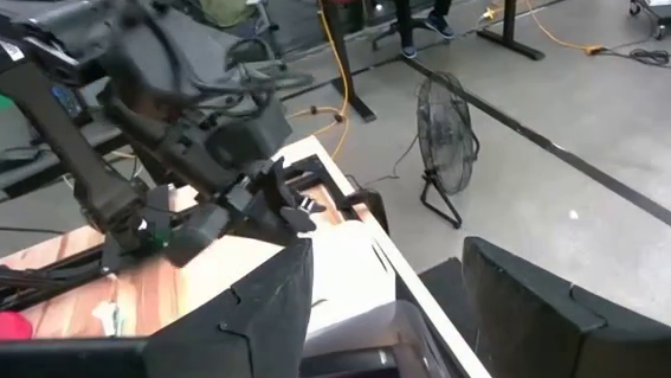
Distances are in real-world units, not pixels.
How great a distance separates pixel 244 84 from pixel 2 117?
140.4 cm

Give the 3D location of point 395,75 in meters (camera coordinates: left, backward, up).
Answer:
(-0.489, -3.071, 0.916)

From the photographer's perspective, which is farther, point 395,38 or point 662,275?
point 395,38

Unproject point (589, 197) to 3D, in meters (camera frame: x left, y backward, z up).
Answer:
(-1.180, -1.706, -0.039)

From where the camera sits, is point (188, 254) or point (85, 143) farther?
point (85, 143)

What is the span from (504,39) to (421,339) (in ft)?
10.529

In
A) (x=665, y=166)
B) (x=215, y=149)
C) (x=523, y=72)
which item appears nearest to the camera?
(x=215, y=149)

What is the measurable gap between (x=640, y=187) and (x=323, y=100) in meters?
2.113

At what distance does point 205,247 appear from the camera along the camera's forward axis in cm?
29.3

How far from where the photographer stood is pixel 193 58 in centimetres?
27.3

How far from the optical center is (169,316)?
2.031 ft

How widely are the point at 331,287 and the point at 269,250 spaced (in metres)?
0.187

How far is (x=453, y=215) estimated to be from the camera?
5.520ft

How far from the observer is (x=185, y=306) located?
0.628 meters

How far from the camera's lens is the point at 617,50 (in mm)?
2633

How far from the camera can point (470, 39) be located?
3.314 metres

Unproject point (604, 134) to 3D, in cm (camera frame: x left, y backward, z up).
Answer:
(-146.9, -200.4, 29.8)

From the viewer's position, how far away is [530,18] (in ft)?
11.062

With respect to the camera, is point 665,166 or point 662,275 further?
point 665,166

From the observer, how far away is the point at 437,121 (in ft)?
5.585

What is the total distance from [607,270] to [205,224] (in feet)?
5.359

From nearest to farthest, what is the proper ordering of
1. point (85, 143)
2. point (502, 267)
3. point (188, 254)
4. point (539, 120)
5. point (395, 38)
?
point (502, 267), point (188, 254), point (85, 143), point (539, 120), point (395, 38)

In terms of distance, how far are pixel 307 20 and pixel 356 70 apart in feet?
2.967
